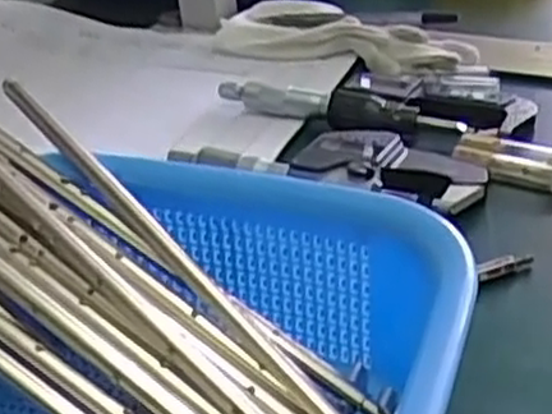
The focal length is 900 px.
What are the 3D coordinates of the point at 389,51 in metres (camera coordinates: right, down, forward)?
(0.070, -0.096, 0.549)

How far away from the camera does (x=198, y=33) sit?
0.611m

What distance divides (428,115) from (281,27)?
0.144 m

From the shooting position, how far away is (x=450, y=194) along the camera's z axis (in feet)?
1.388

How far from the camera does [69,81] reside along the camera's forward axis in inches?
23.80

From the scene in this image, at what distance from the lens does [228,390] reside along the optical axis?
29.5 cm

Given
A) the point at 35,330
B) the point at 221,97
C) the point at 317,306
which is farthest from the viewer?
the point at 221,97

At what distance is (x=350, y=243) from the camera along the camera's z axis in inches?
12.57

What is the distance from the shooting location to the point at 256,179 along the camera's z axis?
1.083 feet

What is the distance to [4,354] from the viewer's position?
0.293m

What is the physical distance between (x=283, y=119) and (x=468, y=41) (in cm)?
13.5

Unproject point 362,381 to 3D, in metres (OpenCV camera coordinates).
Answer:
(0.032, 0.065, 0.336)

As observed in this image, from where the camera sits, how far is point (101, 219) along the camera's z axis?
340 mm

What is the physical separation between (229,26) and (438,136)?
0.613 ft

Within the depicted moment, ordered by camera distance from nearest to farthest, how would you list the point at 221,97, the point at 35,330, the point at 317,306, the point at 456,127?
the point at 35,330 < the point at 317,306 < the point at 456,127 < the point at 221,97

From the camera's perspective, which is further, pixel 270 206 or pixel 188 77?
pixel 188 77

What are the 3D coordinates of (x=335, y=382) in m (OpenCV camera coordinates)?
(0.021, 0.060, 0.312)

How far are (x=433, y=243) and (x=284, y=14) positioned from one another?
1.112 feet

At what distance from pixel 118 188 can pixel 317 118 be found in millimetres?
189

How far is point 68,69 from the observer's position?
60.8 centimetres

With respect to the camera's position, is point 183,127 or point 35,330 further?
point 183,127

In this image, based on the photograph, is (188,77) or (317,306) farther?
(188,77)

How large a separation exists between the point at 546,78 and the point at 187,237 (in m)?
0.281
